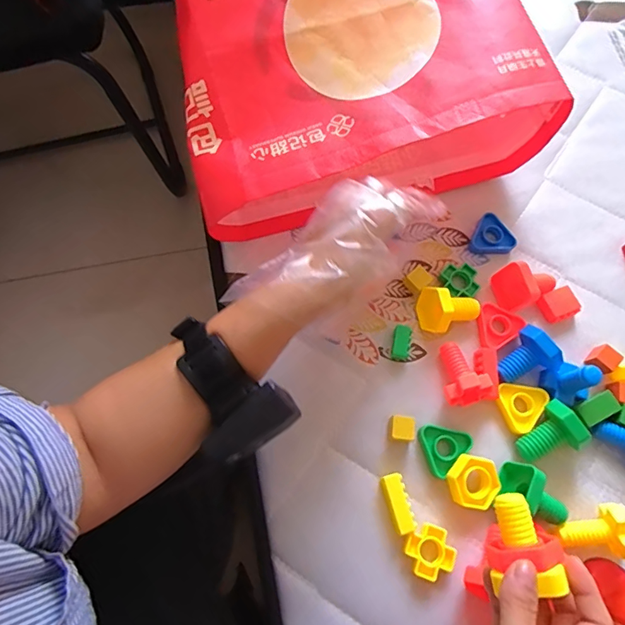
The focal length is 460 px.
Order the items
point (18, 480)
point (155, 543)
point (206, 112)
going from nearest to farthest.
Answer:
point (18, 480) < point (155, 543) < point (206, 112)

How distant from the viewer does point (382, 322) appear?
45.1cm

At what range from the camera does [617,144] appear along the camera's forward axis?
537 mm

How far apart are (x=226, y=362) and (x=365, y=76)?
304 mm

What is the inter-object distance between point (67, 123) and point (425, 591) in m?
1.155

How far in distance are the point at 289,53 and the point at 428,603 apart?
500 mm

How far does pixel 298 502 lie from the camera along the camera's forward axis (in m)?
0.400

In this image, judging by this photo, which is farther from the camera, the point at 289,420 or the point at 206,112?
the point at 206,112

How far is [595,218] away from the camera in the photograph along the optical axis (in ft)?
1.651

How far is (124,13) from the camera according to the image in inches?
43.88

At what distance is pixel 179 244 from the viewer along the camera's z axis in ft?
3.160

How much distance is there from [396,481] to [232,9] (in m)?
0.451

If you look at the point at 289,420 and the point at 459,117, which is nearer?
the point at 289,420

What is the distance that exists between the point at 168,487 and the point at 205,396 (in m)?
0.074

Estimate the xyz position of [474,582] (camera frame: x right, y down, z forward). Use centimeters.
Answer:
(12.7, 21.2, 36.1)

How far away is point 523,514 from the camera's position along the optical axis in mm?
298

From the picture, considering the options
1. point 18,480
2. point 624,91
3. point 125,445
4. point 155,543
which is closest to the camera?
point 18,480

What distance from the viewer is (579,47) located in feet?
1.905

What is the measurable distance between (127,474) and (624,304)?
48.8 cm

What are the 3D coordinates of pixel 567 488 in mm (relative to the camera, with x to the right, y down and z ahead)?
(228, 157, 410)

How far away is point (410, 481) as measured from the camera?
0.410 meters

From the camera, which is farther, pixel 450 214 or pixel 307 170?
pixel 450 214

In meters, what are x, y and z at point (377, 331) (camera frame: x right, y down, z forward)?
(0.063, 0.018, 0.450)
